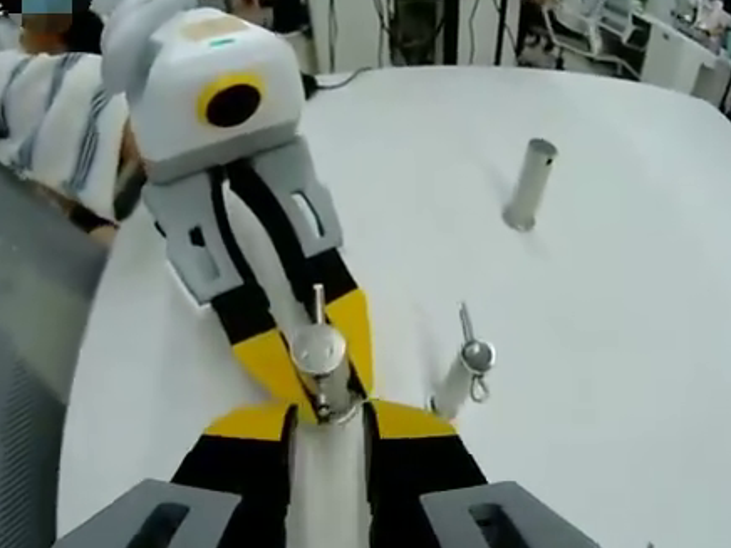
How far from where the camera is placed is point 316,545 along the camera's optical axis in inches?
4.92

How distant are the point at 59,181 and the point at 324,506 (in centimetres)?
25.1

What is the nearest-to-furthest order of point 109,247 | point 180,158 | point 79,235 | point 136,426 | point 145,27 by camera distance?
1. point 145,27
2. point 180,158
3. point 136,426
4. point 79,235
5. point 109,247

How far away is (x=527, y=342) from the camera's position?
186 mm

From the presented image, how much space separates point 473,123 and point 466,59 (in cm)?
172.2

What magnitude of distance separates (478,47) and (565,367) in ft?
6.358

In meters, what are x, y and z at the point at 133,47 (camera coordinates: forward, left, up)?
(0.091, 0.084, 0.084)

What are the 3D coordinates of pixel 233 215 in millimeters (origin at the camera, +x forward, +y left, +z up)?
(251, 98, 44)

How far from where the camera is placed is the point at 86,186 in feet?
0.554

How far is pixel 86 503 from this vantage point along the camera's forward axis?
4.67 inches

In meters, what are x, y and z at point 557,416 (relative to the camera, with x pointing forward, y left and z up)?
(0.159, -0.104, -0.076)

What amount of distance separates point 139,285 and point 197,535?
0.698 ft

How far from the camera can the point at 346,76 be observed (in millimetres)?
404

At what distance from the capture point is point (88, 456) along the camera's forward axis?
0.136m

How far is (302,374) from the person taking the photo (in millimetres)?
120

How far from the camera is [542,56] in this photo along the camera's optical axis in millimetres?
1920

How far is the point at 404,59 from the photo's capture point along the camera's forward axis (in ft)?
6.090

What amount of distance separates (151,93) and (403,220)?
0.181m

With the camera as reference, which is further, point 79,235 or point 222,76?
point 79,235

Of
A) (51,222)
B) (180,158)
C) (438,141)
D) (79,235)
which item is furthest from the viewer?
(438,141)

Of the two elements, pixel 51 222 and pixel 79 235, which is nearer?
pixel 51 222

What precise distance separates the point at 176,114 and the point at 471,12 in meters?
1.940

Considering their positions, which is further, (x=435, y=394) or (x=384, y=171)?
(x=384, y=171)
